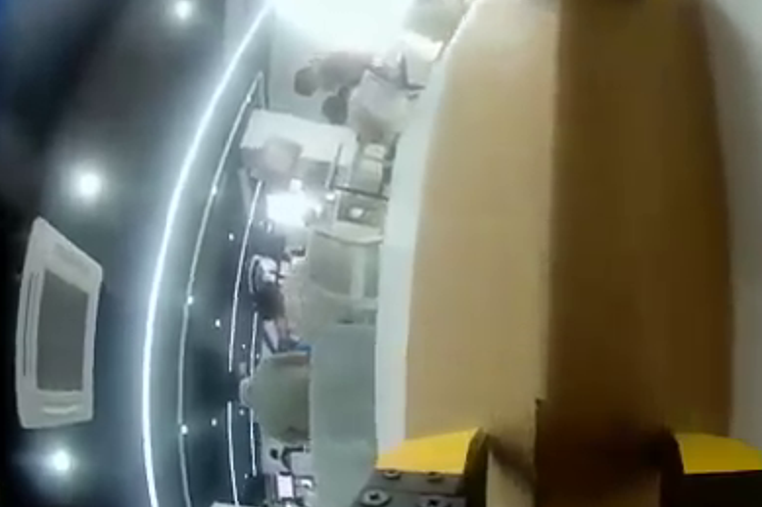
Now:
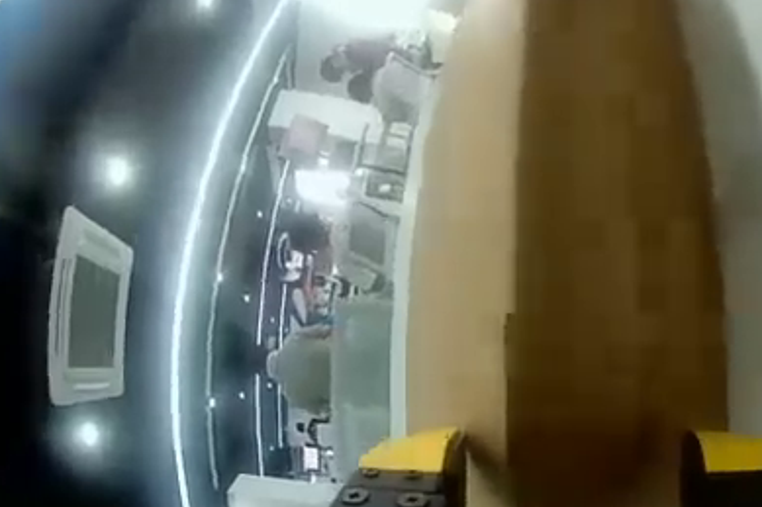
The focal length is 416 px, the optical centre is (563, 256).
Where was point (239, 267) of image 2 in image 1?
[210, 291]
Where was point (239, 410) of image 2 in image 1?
[212, 437]
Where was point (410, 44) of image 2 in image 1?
[385, 63]
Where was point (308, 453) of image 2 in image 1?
[282, 481]
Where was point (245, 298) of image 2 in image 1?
[216, 323]
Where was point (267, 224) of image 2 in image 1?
[238, 247]
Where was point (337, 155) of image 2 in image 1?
[311, 177]
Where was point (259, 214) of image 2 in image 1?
[230, 236]
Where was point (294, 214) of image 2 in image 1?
[266, 238]
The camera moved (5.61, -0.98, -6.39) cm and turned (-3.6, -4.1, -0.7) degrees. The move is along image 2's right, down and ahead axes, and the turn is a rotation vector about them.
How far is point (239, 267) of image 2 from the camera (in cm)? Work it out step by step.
Same point in image 1: (210, 291)
Lens distortion: too large to triangulate
Depth by eye ≈ 384.1 cm
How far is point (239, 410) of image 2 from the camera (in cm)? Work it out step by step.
Same point in image 1: (212, 437)
Lens distortion: too large to triangulate
Depth by eye ≈ 380.1 cm
